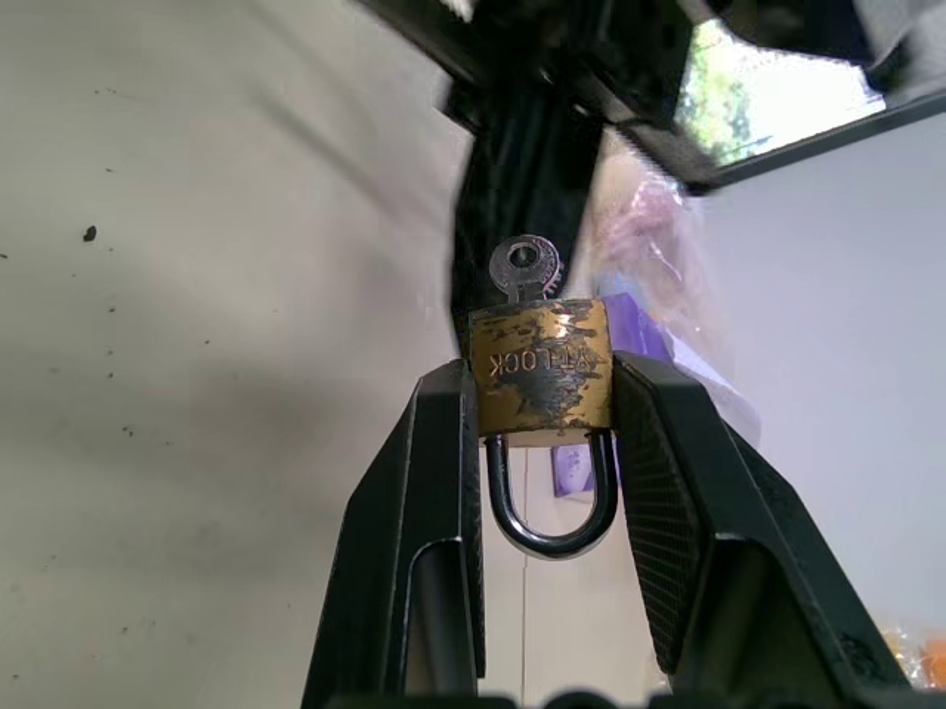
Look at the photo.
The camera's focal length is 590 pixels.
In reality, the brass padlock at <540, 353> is 23 millimeters wide.
